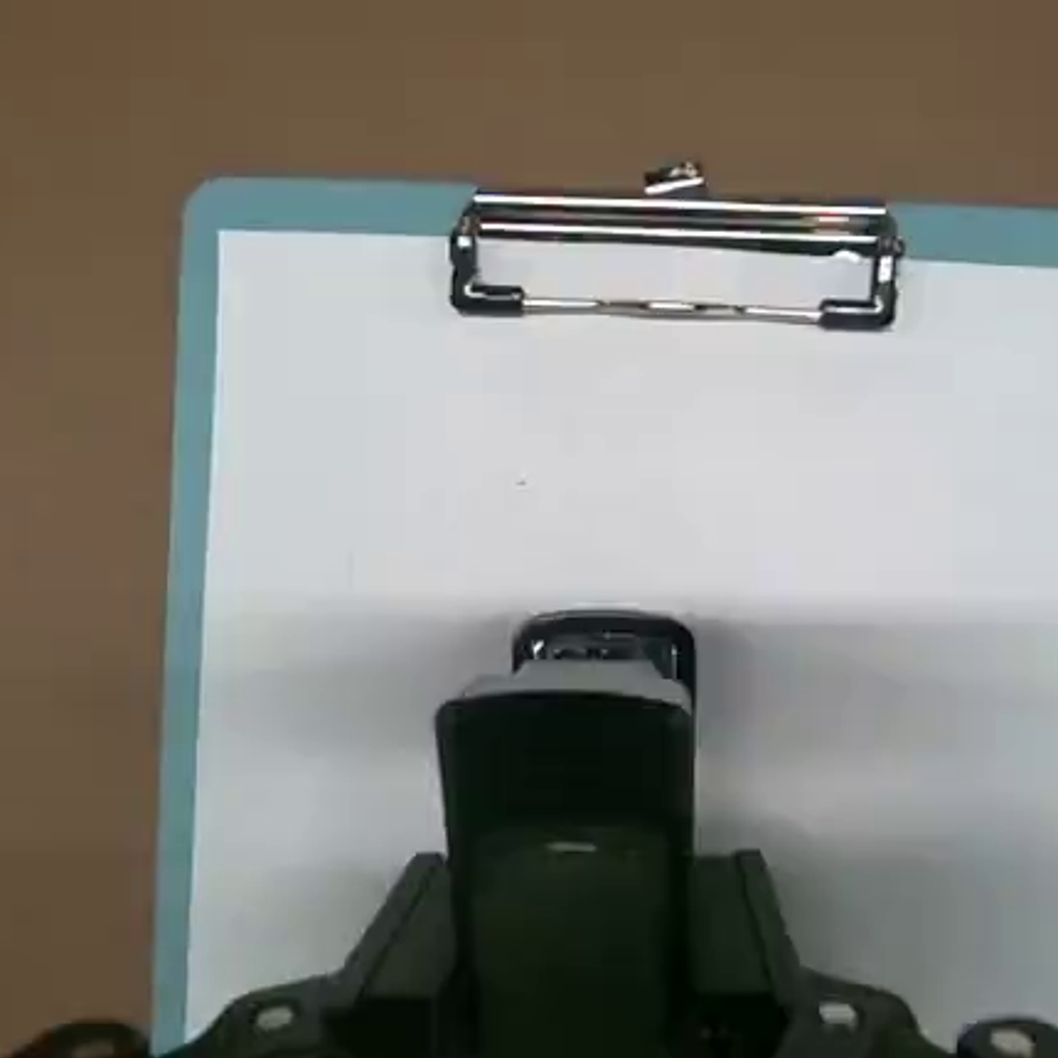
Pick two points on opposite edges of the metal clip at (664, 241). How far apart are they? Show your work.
Actual size: about 9.5 cm
Endpoints: (454, 233), (901, 251)
Apparent size = sqrt((901 - 454)^2 + (251 - 233)^2) = 447 px
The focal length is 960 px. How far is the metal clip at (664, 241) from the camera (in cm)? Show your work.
Depth = focal length * actual size / apparent size = 960 * 9.5 / 447 = 20.4 cm
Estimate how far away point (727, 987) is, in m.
0.11
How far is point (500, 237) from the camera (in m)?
0.20
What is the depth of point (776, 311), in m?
0.20
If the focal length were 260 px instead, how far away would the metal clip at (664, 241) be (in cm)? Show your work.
Depth = focal length * actual size / apparent size = 260 * 9.5 / 447 = 5.5 cm
